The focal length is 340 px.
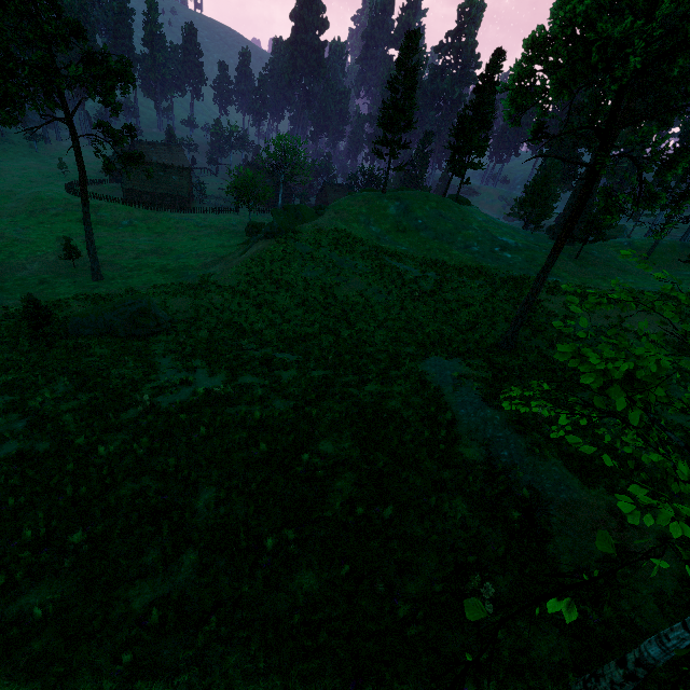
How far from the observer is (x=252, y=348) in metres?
22.0

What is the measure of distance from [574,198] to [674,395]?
3892cm

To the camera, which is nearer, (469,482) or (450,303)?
(469,482)

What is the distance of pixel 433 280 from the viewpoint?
29562mm

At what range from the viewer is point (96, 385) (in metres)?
15.5

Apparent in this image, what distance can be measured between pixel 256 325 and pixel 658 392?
2432 centimetres

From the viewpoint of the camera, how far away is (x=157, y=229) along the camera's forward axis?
5822 cm

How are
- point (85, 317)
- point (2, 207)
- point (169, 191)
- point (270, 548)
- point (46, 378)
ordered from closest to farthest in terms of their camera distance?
point (270, 548) → point (46, 378) → point (85, 317) → point (2, 207) → point (169, 191)

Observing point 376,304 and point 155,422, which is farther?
point 376,304

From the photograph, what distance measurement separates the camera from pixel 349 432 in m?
11.3

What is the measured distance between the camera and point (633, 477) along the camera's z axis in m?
9.95

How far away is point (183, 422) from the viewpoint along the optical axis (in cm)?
1169

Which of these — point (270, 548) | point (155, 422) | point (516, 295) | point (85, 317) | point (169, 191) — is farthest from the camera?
point (169, 191)

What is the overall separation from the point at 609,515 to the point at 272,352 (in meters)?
17.2

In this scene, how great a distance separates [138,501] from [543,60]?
19.7 m

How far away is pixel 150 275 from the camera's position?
3806cm

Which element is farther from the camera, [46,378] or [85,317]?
[85,317]

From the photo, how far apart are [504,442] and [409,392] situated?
16.7ft

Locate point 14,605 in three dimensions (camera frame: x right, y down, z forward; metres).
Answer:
(-5.82, 4.58, 6.07)

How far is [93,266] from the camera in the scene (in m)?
35.1

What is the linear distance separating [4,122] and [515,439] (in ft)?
133

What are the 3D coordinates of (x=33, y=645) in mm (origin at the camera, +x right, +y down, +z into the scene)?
(-4994, 4821, 5539)

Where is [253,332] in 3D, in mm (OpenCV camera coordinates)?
(-6589, -897, 24953)
